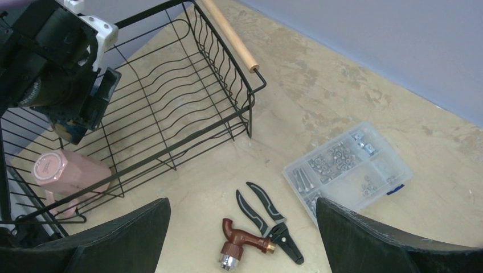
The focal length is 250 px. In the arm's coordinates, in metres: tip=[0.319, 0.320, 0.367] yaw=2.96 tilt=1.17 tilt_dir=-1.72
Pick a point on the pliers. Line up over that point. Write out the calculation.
Pliers: pixel (279, 235)
Spot straight below the gripper: (260, 236)
Offset right in the image ≈ 0.035 m
Offset up in the image ≈ 0.001 m
Image right, in the arm's axes = (cos(yaw), sin(yaw)) = (cos(2.96), sin(2.96)) = (-0.984, 0.181)
Image up, in the arm's axes = (-sin(yaw), cos(yaw)) = (-0.181, -0.984)
Move = offset right × image right + offset up × image up = 0.035 × (-0.984, 0.181) + 0.001 × (-0.181, -0.984) = (-0.035, 0.005) m
Target = tip + move = (0.319, 0.320) + (-0.035, 0.005) = (0.284, 0.325) m
Length of the move = √((-0.035)² + 0.005²) = 0.035 m
Lined up before moving (within 0.02 m)? 0.035 ≥ 0.02, so no
